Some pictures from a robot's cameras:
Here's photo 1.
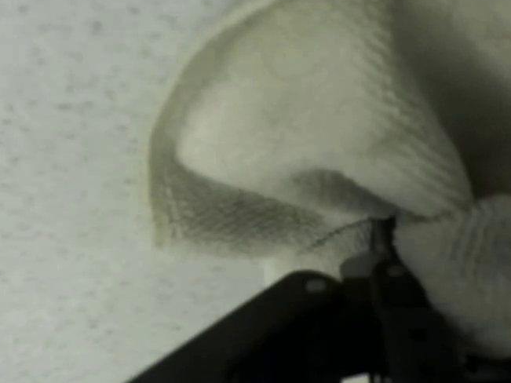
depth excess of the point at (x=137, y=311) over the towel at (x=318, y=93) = 8.2 centimetres
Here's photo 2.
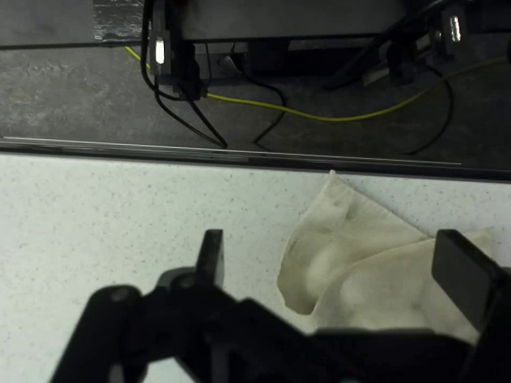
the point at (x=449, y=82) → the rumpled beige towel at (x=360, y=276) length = 114.2 centimetres
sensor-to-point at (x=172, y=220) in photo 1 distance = 16.0 centimetres
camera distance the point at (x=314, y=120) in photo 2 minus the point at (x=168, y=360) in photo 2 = 93.0 centimetres
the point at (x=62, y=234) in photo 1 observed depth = 17.2 centimetres
